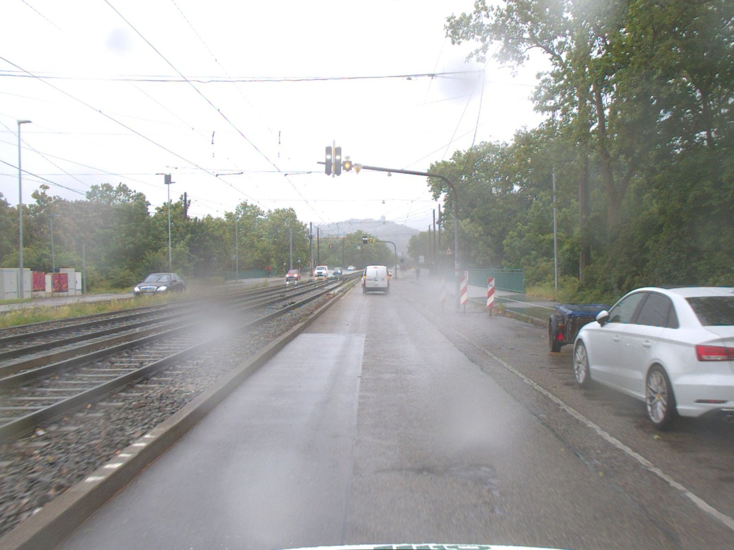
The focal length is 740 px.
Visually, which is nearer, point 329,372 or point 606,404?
point 606,404

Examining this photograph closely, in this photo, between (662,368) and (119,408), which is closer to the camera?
(662,368)

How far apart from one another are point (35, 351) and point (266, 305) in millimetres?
17646

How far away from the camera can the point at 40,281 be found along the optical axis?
4281 centimetres

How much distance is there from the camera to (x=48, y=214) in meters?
67.7

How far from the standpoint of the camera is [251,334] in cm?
1736

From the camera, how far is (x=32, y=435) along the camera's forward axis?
7048 millimetres

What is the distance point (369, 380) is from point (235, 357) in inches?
128

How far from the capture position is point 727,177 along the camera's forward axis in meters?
16.6

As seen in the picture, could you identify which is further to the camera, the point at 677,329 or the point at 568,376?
the point at 568,376

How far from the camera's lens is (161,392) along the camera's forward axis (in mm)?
9064

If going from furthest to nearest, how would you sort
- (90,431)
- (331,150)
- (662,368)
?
(331,150) → (662,368) → (90,431)

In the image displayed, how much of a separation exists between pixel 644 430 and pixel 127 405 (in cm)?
551

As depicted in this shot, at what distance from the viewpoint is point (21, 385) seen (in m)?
9.99

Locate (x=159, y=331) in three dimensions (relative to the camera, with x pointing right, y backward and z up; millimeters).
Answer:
(-5186, -18757, -1338)

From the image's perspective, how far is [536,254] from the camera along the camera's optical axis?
149 feet

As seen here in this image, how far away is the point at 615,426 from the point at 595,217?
89.8 ft

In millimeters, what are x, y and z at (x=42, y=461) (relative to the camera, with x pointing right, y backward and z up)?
(-2553, -5947, -1406)

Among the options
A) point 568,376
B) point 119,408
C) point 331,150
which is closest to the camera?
point 119,408

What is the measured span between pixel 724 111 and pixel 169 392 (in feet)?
66.5

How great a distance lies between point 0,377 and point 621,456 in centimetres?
875

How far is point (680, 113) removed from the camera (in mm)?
22477

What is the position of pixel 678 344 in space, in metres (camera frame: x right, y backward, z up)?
(3.07, -7.21, -0.66)
